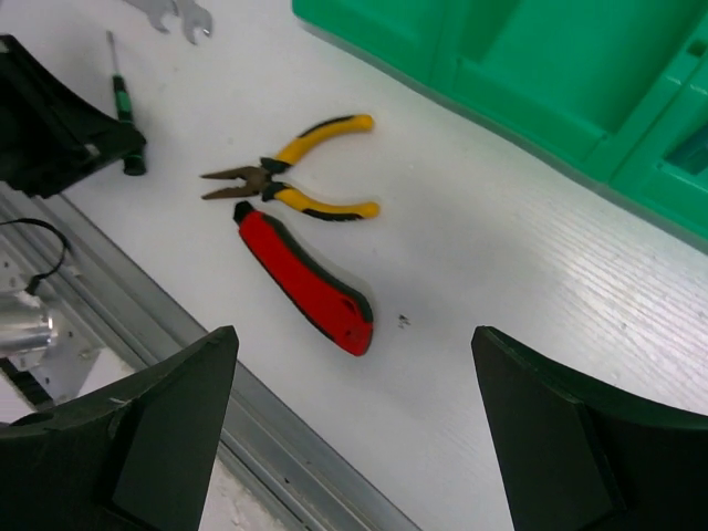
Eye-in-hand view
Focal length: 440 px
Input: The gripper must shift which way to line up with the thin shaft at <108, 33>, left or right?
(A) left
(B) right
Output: A
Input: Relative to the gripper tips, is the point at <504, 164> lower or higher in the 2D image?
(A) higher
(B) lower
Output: A
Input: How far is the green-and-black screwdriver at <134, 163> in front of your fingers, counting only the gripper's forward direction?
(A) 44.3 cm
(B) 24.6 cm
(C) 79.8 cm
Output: B
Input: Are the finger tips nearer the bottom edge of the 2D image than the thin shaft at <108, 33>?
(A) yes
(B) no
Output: A
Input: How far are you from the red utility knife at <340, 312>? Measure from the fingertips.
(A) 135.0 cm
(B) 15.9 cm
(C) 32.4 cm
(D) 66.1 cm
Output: B
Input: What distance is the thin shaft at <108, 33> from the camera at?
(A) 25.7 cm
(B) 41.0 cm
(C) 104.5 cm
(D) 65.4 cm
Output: B
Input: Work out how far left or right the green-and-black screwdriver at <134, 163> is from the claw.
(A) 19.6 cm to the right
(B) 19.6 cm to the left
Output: B
